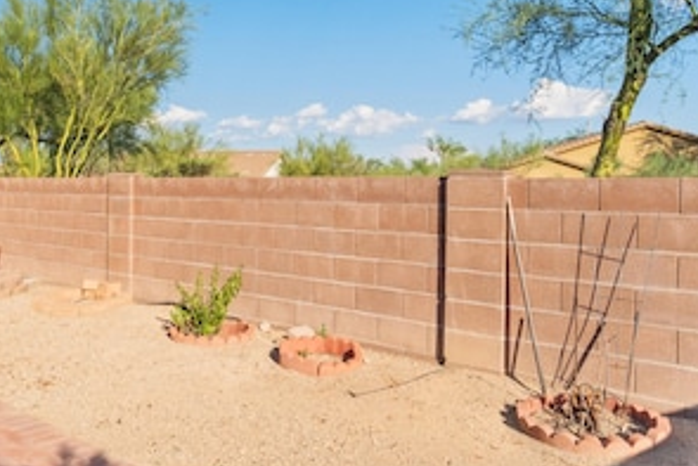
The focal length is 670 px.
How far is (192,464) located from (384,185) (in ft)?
9.47

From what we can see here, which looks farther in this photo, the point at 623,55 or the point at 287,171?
the point at 287,171

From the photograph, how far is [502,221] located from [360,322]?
1730 millimetres

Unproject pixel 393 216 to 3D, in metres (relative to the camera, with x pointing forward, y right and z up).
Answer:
(5.97, 0.35, 0.18)

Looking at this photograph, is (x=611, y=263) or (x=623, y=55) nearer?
(x=611, y=263)

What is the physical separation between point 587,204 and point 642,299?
2.24 ft

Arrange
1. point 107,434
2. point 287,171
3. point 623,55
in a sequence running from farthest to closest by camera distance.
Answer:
point 287,171 > point 623,55 > point 107,434

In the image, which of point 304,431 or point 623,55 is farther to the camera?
point 623,55

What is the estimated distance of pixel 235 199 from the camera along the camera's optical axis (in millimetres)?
7254

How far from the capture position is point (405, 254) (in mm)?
5922

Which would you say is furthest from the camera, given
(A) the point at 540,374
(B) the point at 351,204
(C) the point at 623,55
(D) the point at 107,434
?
(C) the point at 623,55

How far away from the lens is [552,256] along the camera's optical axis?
5105mm

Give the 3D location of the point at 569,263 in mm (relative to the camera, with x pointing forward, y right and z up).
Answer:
(5046, 1497, -171)

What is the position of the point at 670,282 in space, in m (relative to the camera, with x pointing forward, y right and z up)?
(4.68, 2.00, -0.27)

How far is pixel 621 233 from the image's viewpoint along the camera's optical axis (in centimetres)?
485

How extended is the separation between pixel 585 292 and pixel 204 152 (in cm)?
1479

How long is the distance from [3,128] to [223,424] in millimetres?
13654

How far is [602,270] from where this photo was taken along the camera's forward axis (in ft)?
16.1

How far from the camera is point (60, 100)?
608 inches

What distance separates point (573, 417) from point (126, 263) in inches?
229

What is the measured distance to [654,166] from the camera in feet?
40.9

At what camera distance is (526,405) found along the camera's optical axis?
4742mm

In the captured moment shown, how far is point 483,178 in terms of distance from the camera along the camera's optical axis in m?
5.36
